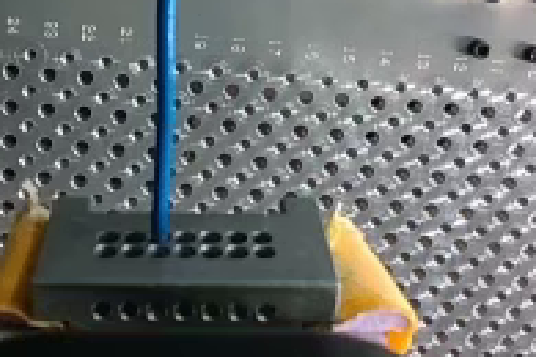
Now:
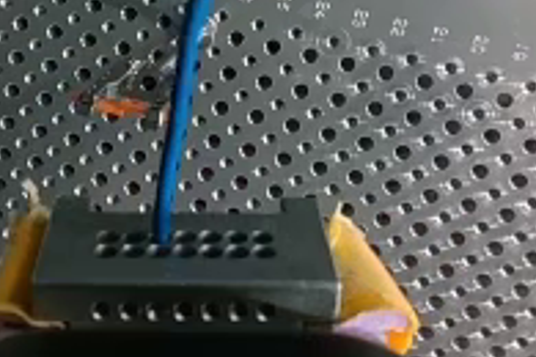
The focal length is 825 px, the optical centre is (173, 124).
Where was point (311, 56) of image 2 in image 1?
[14, 71]
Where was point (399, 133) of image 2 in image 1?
[110, 132]
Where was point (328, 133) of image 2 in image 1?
[46, 142]
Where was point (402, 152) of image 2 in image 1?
[118, 149]
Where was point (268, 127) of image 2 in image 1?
out of view
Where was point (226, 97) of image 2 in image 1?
out of view
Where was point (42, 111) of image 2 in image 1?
out of view
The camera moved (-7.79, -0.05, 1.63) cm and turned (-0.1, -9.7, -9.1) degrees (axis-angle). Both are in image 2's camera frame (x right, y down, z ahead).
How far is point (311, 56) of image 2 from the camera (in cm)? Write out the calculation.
In image 1: (14, 71)
Lens distortion: small
With the camera's turn undone = (14, 71) rotated by (0.1, 9.7, 9.1) degrees = (165, 57)
Disparity in x = 165 - 311 = -146 px
Pixels from centre = 165 - 173 = -8 px
Depth = (focal length * move right - pixels from centre * move ahead) / disparity = (825 * (-7.79) - (-8) * 1.63) / (-146) = (-6426.75 - (-13.04)) / (-146) = -6413.71 / (-146) = 43.9 cm
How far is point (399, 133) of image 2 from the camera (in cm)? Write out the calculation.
In image 1: (110, 132)
Lens distortion: small
With the camera's turn undone = (110, 132) rotated by (0.1, 9.7, 9.1) degrees = (249, 132)
Disparity in x = 249 - 399 = -150 px
Pixels from centre = 249 - 173 = 76 px
Depth = (focal length * move right - pixels from centre * move ahead) / disparity = (825 * (-7.79) - 76 * 1.63) / (-150) = (-6426.75 - 123.88) / (-150) = -6550.63 / (-150) = 43.7 cm
